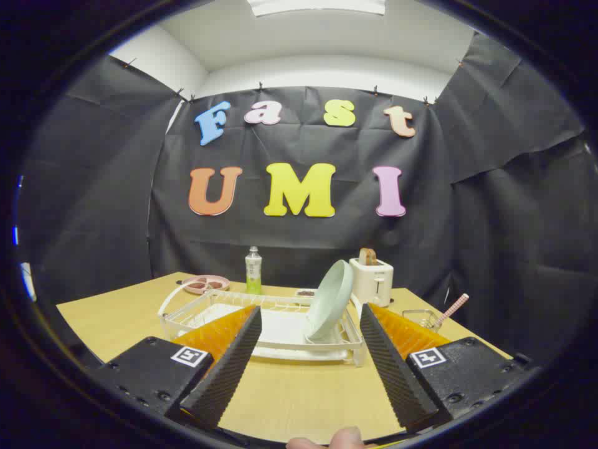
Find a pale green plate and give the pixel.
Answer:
(329, 299)

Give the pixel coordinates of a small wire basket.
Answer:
[418,318]

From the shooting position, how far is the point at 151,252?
0.903 meters

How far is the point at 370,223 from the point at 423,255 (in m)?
0.361

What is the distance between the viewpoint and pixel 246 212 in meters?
0.963

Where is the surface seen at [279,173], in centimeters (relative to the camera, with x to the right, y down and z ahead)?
(-10.1, -29.5, 97.6)

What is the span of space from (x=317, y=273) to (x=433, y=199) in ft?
2.501

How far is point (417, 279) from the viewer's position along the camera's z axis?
89.5cm

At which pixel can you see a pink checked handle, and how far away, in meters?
(451, 309), 0.255 meters

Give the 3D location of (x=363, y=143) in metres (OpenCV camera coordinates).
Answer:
(0.340, -0.511, 0.967)

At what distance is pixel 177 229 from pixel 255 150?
2.081 ft

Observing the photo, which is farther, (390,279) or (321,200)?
(321,200)

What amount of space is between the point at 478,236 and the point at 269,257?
1.052m

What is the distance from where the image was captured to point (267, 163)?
0.979 meters

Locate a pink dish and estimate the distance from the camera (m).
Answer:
[205, 284], 0.700 m

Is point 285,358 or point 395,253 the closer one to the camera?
point 285,358

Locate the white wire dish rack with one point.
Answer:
(222,307)

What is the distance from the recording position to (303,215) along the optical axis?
3.146ft

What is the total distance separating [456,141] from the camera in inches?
30.54

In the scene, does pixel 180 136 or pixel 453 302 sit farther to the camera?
pixel 180 136

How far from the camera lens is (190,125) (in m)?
1.001

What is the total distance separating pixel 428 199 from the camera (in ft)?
2.975

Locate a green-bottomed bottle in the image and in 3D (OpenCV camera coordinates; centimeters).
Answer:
(253, 270), at (-16.6, 18.9, 69.1)
